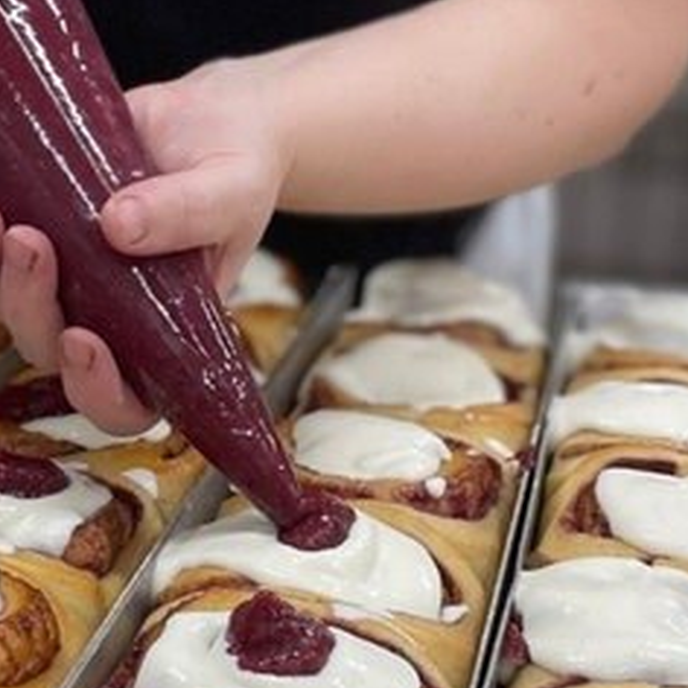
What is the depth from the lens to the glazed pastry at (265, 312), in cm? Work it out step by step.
Edge pixels: (262, 248), (264, 375)
Physical size parallel to the image plane ≈ 4.5 cm
Size in pixels = √((264 − 262)² + (375 − 248)²) = 127 px
Focal length ≈ 2670 px
Distance from the camera = focal length × physical size / size in pixels = 2670 × 4.5 / 127 = 94.6 cm
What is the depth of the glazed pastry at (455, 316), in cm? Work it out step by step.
Edge pixels: (361, 294), (545, 348)
Physical size parallel to the image plane ≈ 6.8 cm
Size in pixels = √((545 − 361)² + (348 − 294)²) = 192 px
Distance from the camera = focal length × physical size / size in pixels = 2670 × 6.8 / 192 = 94.6 cm
